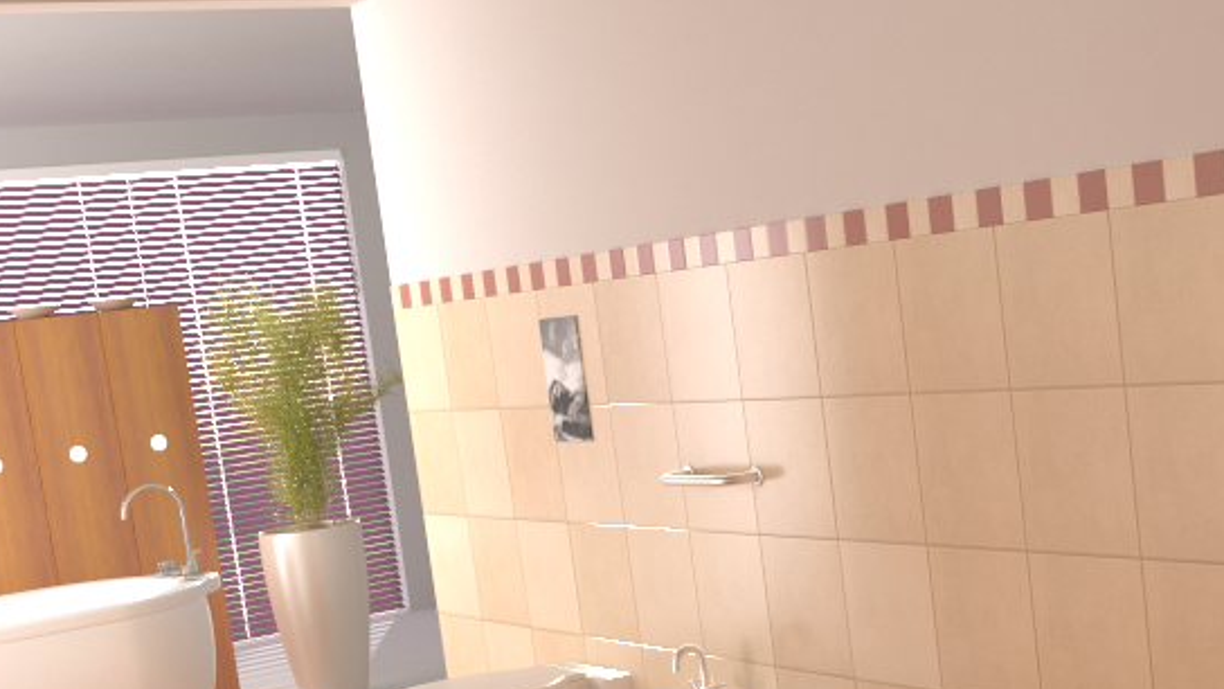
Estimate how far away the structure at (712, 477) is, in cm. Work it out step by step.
Endpoints: (660, 476), (763, 477)
Physical size: about 20.5 cm
Apparent size = sqrt((763 - 660)^2 + (477 - 476)^2) = 103 px
Focal length: about 2000 px
Depth = focal length * physical size / apparent size = 2000 * 20.5 / 103 = 398.1 cm
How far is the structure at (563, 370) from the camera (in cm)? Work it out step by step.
Endpoints: (557, 316), (575, 441)
Physical size: about 28.2 cm
Apparent size = sqrt((575 - 557)^2 + (441 - 316)^2) = 126 px
Depth = focal length * physical size / apparent size = 2000 * 28.2 / 126 = 447.6 cm
